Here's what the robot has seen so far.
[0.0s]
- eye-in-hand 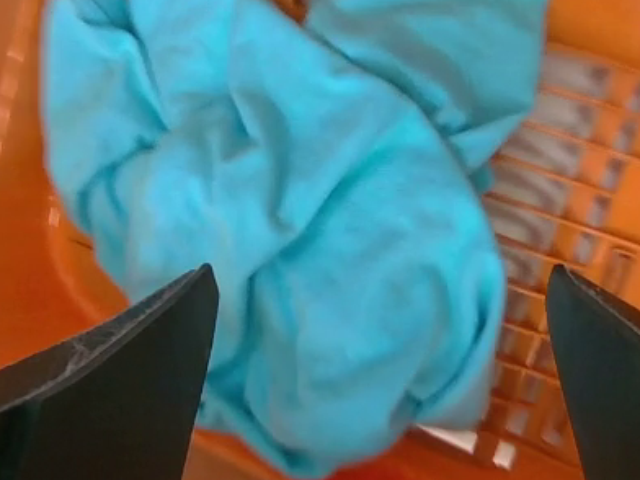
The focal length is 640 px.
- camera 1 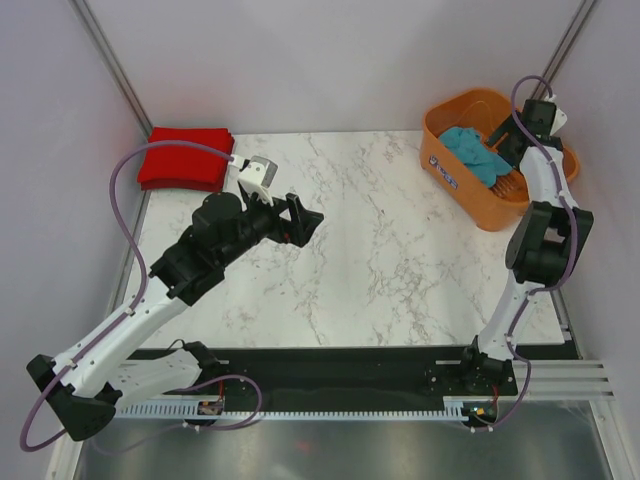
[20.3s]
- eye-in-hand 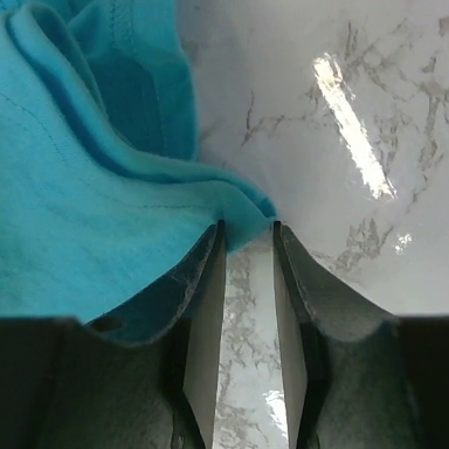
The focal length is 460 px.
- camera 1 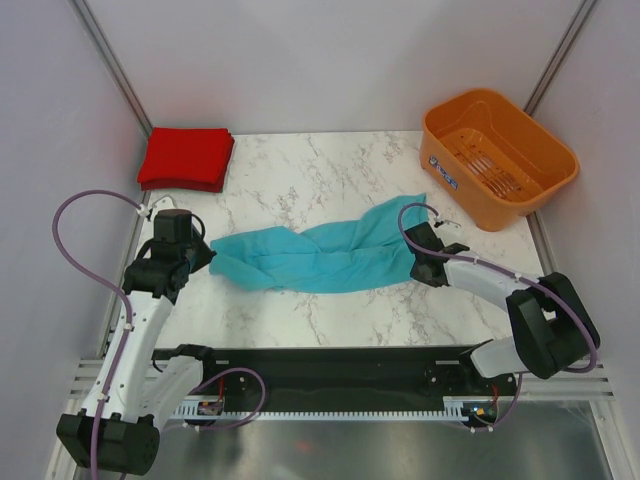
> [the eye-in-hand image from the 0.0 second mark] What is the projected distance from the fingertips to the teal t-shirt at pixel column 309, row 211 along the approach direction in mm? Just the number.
69
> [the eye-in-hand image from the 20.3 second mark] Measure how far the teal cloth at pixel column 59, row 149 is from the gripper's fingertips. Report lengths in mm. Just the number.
63
